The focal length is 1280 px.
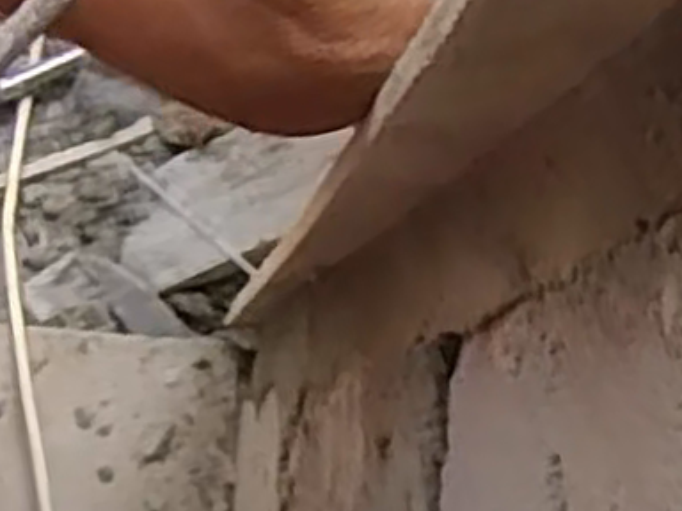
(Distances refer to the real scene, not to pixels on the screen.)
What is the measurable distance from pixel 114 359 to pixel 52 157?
14.7cm

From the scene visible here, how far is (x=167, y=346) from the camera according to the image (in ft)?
2.29

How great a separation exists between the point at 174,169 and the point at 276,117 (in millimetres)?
523

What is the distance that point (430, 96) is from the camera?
214mm

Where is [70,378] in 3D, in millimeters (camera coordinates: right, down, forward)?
(-148, 68, 687)

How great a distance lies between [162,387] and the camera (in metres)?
0.69

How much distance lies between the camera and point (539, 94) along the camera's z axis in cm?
20.9

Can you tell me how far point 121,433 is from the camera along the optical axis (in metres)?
0.69

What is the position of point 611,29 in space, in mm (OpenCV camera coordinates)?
(36, -30, 177)

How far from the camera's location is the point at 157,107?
2.566 ft

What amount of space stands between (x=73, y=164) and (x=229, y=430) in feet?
0.63

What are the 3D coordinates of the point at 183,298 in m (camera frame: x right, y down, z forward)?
(-0.094, 0.026, 0.757)

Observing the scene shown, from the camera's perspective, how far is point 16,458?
680mm

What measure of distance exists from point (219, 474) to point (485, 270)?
468 mm

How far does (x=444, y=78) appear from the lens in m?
0.20

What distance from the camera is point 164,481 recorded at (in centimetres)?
68.5
